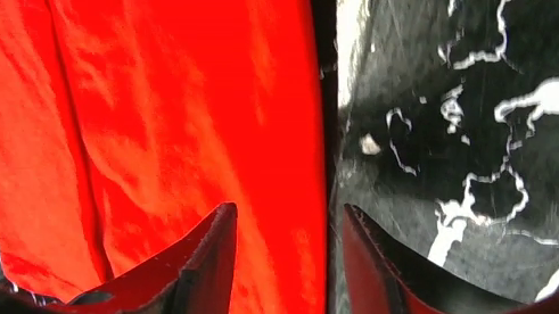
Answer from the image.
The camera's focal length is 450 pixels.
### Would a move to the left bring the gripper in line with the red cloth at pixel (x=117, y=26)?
Yep

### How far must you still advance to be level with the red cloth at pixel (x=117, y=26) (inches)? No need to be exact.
Around 3 inches

